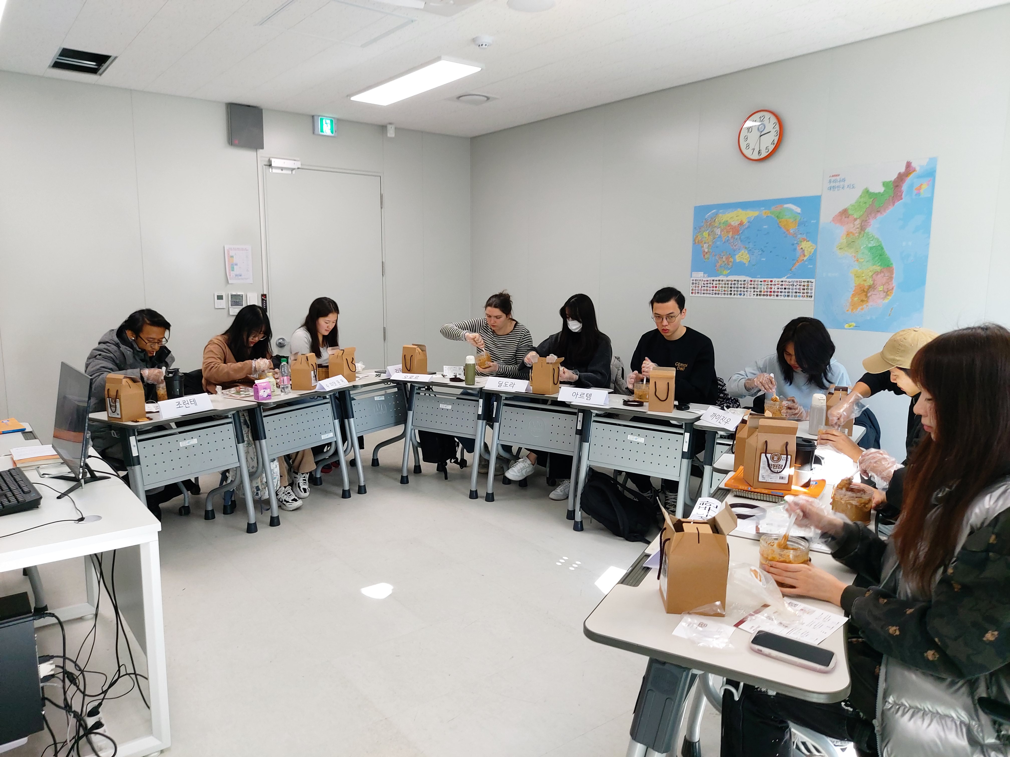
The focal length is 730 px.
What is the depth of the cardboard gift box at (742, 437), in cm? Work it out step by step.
Edge pixels: (754, 414), (734, 470)
Actual span: about 22.1 cm
Apparent span = sqrt((754 - 734)^2 + (470 - 414)^2) = 59 px
Depth = focal length * actual span / apparent span = 730 * 22.1 / 59 = 273.4 cm
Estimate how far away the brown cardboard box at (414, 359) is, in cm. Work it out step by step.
Edge pixels: (414, 344), (414, 373)
Actual span: about 21.3 cm
Apparent span = 373 - 344 = 29 px
Depth = focal length * actual span / apparent span = 730 * 21.3 / 29 = 536.2 cm
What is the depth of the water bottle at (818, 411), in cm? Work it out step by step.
Edge pixels: (819, 393), (815, 435)
Actual span: about 19.5 cm
Apparent span = sqrt((819 - 815)^2 + (435 - 393)^2) = 42 px
Depth = focal length * actual span / apparent span = 730 * 19.5 / 42 = 338.9 cm
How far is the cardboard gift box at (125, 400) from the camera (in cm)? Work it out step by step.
Edge pixels: (124, 375), (124, 422)
Actual span: about 23.1 cm
Apparent span = 422 - 375 = 47 px
Depth = focal length * actual span / apparent span = 730 * 23.1 / 47 = 358.8 cm
